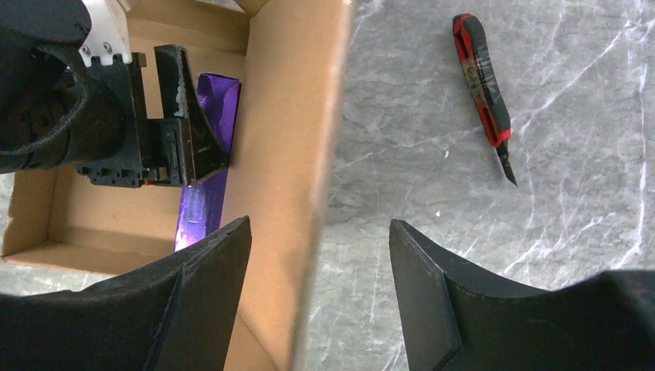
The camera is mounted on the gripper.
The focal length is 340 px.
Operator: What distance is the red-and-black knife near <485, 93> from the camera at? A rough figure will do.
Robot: around 14 in
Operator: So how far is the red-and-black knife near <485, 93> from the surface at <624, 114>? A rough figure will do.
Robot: around 7 in
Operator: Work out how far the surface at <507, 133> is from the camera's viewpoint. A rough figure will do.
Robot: around 14 in
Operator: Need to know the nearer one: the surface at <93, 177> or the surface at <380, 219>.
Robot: the surface at <93, 177>
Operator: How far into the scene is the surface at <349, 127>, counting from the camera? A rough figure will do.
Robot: around 15 in
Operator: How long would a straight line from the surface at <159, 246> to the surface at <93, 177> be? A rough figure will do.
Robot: around 6 in
